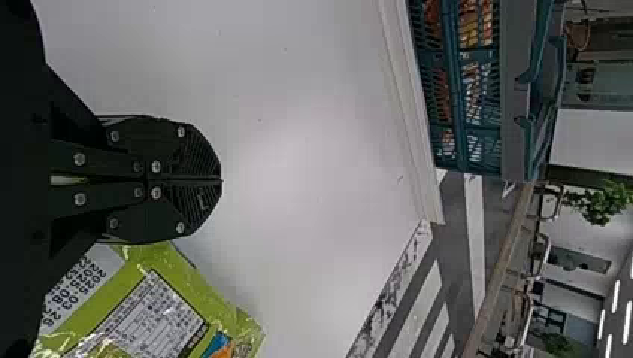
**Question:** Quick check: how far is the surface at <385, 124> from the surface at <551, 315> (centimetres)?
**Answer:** The distance is about 1529.3 cm.

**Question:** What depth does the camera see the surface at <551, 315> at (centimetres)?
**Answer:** Depth: 1201.1 cm.

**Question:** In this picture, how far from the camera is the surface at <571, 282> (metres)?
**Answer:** 12.182 m, roughly.

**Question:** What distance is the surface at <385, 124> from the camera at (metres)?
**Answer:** 0.435 m, roughly.

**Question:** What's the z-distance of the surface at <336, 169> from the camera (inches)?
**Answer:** Close to 14.5 in.

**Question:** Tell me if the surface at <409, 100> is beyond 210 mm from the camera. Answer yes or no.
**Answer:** yes

